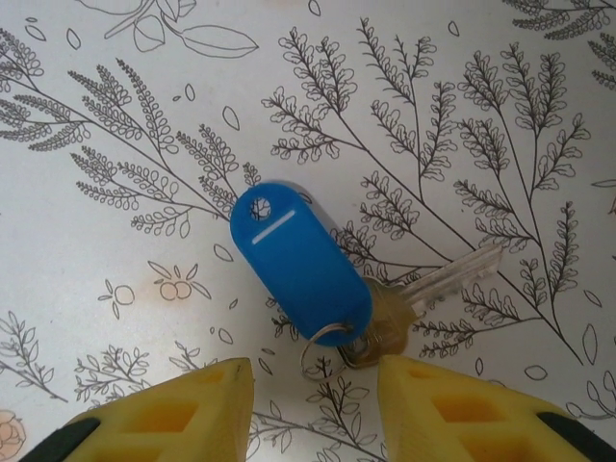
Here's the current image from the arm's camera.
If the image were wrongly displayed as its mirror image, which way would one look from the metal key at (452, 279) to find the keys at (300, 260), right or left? Right
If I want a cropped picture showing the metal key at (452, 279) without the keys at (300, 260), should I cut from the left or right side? Left
